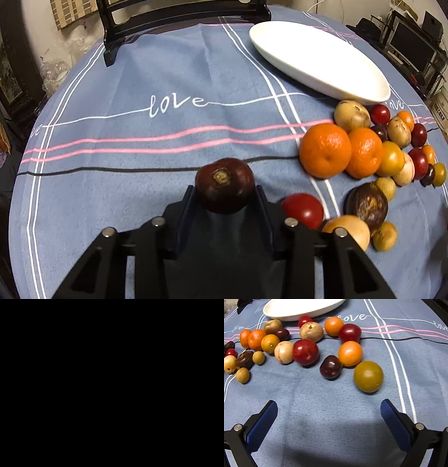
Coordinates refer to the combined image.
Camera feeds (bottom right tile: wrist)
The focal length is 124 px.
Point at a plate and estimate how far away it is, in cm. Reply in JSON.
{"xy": [307, 301], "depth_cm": 34.7}
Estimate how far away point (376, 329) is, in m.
0.223
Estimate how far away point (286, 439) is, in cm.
12.3
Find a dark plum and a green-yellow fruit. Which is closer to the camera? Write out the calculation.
Dark plum: at (330, 366), depth ≈ 16.1 cm
Green-yellow fruit: at (368, 376), depth ≈ 13.6 cm
Comparison: 13.6 < 16.1
Answer: green-yellow fruit
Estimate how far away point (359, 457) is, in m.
0.105
